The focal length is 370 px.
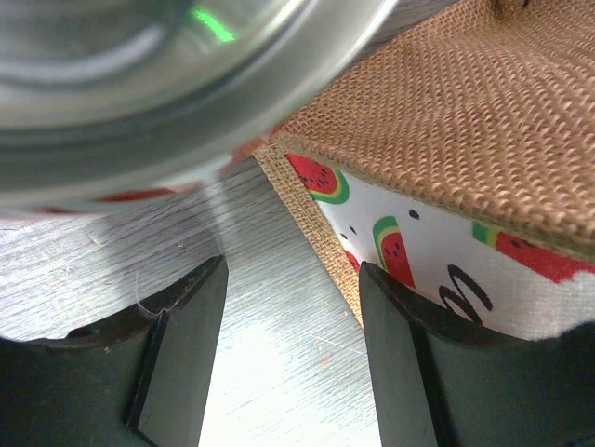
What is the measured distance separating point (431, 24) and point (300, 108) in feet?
0.214

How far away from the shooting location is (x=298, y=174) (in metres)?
0.145

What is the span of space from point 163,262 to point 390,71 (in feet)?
0.378

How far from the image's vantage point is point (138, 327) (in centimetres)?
7.8

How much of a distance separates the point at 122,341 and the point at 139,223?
0.247 ft

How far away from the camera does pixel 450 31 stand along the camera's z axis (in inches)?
5.85

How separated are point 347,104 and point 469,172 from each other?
0.066 metres

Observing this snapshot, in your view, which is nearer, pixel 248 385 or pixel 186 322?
pixel 186 322

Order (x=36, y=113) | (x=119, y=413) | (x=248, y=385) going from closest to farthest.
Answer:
(x=119, y=413) → (x=36, y=113) → (x=248, y=385)

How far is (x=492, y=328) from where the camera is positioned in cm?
9.1

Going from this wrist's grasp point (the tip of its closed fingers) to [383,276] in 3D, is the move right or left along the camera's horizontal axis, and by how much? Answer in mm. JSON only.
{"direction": "right", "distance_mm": 31}

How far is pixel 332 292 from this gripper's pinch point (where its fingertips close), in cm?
4.1

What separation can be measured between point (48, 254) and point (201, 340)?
0.201 feet

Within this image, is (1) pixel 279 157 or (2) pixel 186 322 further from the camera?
(1) pixel 279 157

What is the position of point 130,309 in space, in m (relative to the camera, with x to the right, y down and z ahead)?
(-0.042, 0.021, 0.090)

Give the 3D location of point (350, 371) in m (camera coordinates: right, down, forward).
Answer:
(0.030, 0.083, 0.208)

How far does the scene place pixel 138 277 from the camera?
0.452 feet

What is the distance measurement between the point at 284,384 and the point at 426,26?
7.05 inches

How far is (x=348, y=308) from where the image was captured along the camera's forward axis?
0.624ft

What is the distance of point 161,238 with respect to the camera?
5.38 inches

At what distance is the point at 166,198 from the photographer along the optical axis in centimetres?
13.3

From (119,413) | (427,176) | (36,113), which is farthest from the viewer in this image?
(36,113)

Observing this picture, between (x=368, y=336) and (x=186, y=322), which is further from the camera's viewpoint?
(x=368, y=336)

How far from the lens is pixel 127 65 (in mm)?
119

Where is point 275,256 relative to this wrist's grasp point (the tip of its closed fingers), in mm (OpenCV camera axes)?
(-7, -3, 11)

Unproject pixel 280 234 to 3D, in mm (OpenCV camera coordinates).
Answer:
(-8, 4, 158)

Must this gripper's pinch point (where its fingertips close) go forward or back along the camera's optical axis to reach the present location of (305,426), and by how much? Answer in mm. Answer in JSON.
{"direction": "forward", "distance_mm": 58}
